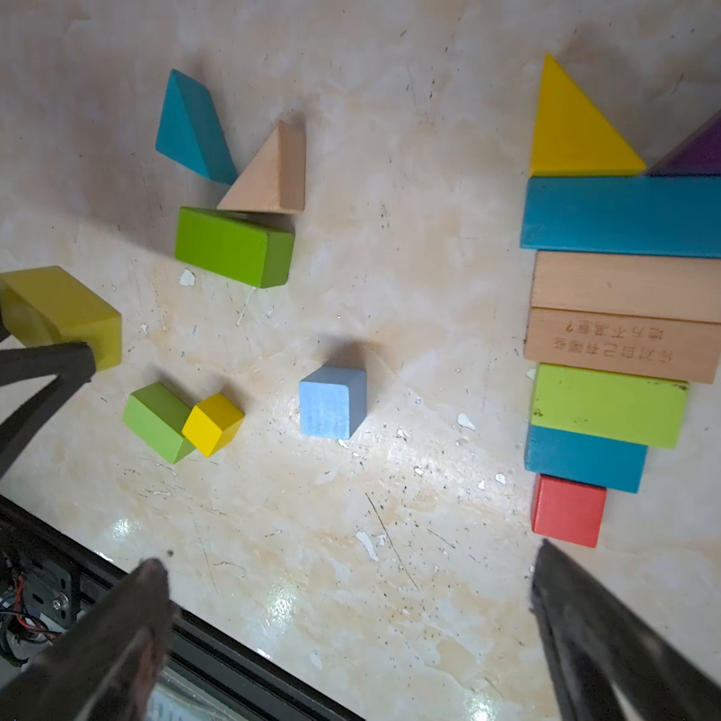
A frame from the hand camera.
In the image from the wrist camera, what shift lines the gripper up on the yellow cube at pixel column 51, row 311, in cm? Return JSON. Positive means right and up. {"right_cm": -14.6, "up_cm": 1.7}
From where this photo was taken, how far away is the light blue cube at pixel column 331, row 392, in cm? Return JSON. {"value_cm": 22.1}
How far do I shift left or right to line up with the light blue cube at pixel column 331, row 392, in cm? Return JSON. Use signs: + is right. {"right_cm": -1.4}
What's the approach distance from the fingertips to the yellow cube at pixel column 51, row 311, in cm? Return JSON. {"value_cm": 11.6}
